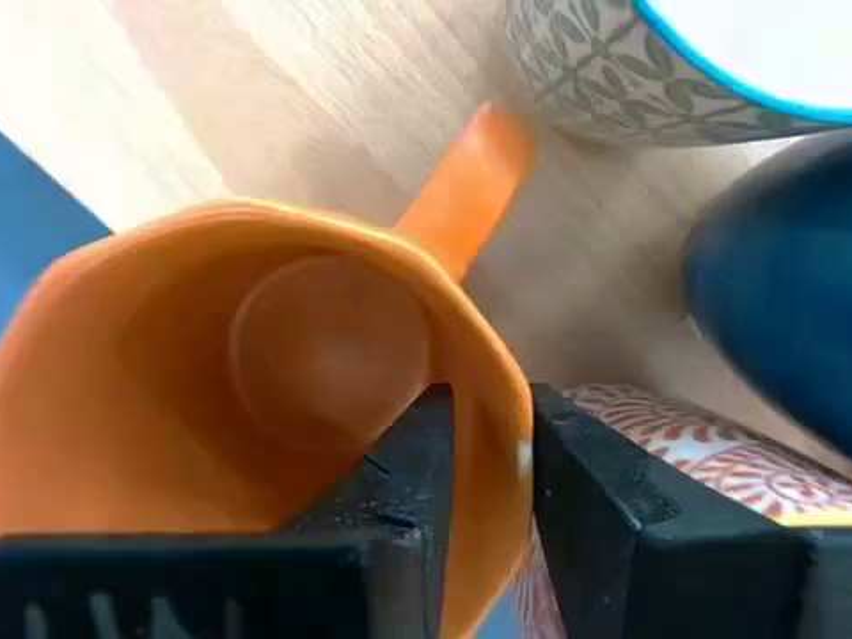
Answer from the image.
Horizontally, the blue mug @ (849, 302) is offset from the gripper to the right.
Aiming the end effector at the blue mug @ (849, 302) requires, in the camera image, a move up.
